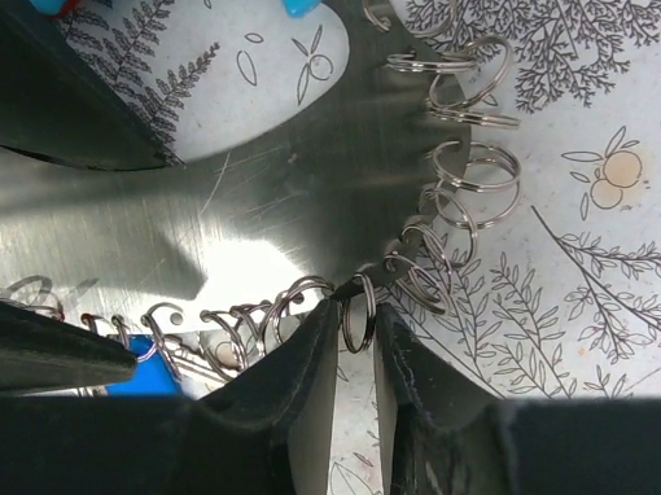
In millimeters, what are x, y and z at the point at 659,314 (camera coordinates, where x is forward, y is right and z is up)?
(137, 93, -19)

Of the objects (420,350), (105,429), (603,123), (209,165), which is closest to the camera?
(105,429)

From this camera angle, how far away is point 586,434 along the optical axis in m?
0.032

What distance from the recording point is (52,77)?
121 mm

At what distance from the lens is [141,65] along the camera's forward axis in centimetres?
14.7

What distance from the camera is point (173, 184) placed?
0.501 ft

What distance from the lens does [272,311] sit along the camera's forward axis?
0.156 metres

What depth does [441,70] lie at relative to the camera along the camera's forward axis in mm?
132

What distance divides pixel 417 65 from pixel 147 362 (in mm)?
123

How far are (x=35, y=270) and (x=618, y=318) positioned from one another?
179 mm

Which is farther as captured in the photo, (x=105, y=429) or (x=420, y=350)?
(x=420, y=350)

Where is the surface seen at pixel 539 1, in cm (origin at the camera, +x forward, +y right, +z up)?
(12.5, 5.3, 6.2)

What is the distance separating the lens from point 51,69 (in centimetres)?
11.8

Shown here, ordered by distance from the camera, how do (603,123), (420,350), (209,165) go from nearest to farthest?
(420,350), (603,123), (209,165)

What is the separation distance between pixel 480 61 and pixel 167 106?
8.8 centimetres

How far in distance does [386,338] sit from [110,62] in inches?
4.36

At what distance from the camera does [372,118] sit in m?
0.138

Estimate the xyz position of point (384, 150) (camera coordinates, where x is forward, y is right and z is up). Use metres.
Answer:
(0.140, 0.015, 0.027)

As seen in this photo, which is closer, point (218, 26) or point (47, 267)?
point (218, 26)

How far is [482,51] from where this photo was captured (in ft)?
0.427

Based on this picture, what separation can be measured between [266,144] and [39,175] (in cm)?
7.2

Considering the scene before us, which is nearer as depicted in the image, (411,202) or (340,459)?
(411,202)

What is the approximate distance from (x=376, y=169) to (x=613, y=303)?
0.077 meters
